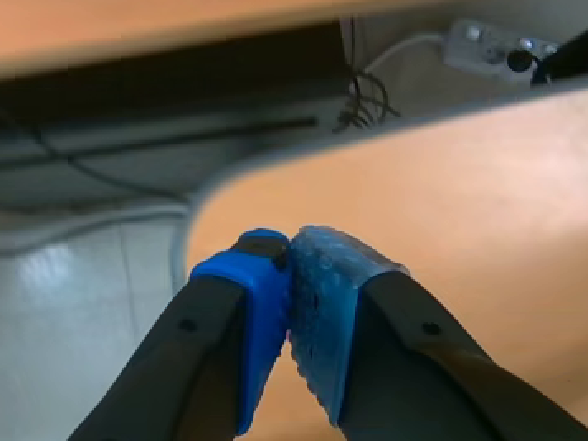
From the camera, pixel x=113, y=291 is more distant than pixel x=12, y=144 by 0.540 meters.
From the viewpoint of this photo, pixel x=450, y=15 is 1.150 meters away.
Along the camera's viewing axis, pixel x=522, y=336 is 0.353 meters out.
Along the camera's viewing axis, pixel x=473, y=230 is 0.356 meters out.
